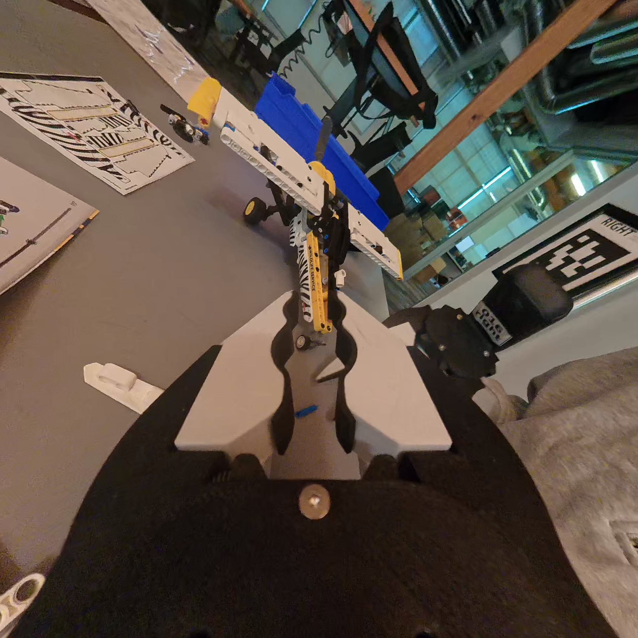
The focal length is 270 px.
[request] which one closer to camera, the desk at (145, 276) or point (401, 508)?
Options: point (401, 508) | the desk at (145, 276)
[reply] point (401, 508)
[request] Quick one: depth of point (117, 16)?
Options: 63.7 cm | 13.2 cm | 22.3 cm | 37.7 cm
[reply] 37.7 cm
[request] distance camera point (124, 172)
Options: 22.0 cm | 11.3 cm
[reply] 22.0 cm
